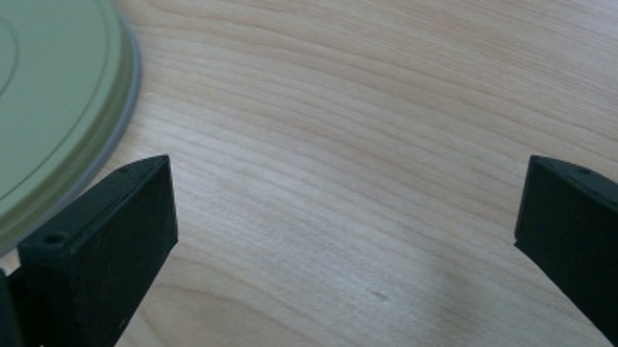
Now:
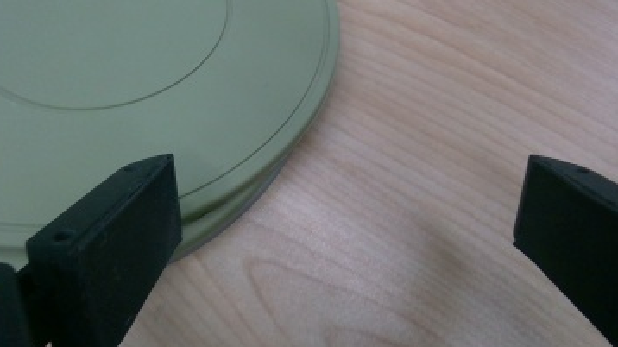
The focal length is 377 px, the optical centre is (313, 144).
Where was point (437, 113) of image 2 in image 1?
[253, 89]
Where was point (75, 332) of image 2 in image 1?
on the gripper
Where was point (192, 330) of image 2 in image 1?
hidden
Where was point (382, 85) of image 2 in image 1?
[203, 75]
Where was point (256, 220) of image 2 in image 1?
hidden
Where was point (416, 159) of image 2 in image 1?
[230, 133]
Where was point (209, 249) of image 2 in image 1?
hidden
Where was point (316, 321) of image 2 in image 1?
hidden
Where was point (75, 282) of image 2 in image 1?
on the gripper
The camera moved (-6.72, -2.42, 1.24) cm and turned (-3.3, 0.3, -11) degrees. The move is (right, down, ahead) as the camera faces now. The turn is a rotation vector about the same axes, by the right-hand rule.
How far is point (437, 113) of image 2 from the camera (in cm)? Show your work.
In image 1: (253, 89)
Lens distortion: small
With the camera's turn undone = (253, 89) rotated by (3.3, -0.3, 11) degrees = (264, 56)
Parallax in x = 264 − 437 = -173 px
Pixels from centre = 264 − 313 = -49 px
Depth = (focal length × move right − pixels from centre × move ahead) / parallax = (377 × (-6.72) − (-49) × 1.24) / (-173) = (-2533.44 − (-60.76)) / (-173) = -2472.68 / (-173) = 14.3 cm
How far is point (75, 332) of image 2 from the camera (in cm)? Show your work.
In image 1: it moves with the camera, so can't triangulate
Estimated depth ≈ 5.6 cm
